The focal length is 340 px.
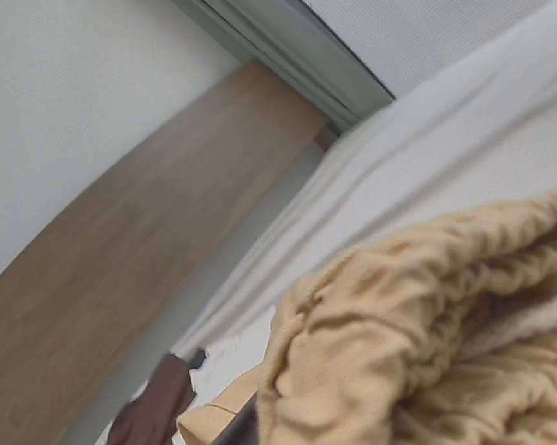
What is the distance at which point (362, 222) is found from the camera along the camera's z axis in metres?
0.49

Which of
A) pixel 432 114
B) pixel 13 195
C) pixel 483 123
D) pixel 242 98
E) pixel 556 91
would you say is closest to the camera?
pixel 556 91

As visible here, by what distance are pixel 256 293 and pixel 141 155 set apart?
60.8 cm

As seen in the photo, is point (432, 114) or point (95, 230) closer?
point (432, 114)

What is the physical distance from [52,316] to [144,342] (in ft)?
0.84

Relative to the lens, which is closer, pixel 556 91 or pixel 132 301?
pixel 556 91

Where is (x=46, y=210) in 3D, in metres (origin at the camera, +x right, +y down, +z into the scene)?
(-0.689, -0.026, 0.907)

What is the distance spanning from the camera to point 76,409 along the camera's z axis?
0.76 m

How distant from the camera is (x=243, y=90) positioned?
3.835ft

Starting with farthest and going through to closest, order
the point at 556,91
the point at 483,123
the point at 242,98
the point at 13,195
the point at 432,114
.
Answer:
1. the point at 242,98
2. the point at 13,195
3. the point at 432,114
4. the point at 483,123
5. the point at 556,91

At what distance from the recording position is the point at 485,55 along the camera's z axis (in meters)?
0.62

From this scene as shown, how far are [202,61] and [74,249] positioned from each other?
80.3 cm

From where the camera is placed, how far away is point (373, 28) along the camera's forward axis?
99.3cm

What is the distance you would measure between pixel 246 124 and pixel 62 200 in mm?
635

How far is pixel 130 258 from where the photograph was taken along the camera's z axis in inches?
35.87

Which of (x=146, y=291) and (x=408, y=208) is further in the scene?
(x=146, y=291)

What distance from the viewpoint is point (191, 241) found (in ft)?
3.21

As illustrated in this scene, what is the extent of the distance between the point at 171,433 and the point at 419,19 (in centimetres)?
116.0

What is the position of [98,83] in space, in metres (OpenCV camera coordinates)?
(-0.625, -0.457, 1.035)

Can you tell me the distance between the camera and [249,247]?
1.06m

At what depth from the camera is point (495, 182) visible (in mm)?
285

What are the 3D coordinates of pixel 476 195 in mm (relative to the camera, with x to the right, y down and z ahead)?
(197, -25, 300)

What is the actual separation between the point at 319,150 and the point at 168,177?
1.900 feet
